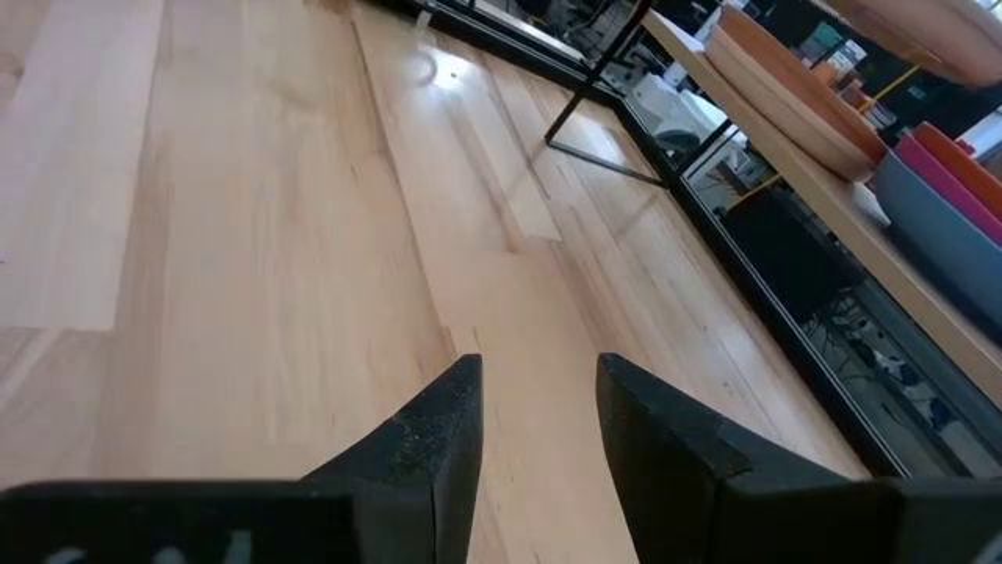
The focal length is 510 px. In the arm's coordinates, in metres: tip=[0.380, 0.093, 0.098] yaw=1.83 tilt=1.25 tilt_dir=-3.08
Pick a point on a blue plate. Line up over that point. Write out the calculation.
Blue plate: pixel (955, 256)
Where the gripper would land: (364, 551)
Offset right in the image ≈ 0.251 m
Offset up in the image ≈ 0.147 m
Image right, in the arm's axes = (cos(yaw), sin(yaw)) = (cos(1.83), sin(1.83)) = (-0.256, 0.967)
Image up, in the arm's axes = (-sin(yaw), cos(yaw)) = (-0.967, -0.256)
Move = offset right × image right + offset up × image up = 0.251 × (-0.256, 0.967) + 0.147 × (-0.967, -0.256) = (-0.206, 0.205) m
Target = tip + move = (0.380, 0.093) + (-0.206, 0.205) = (0.174, 0.298) m
Distance to move = √((-0.206)² + 0.205²) = 0.291 m
Lined up to begin with (within 0.02 m)? 0.291 ≥ 0.02, so no
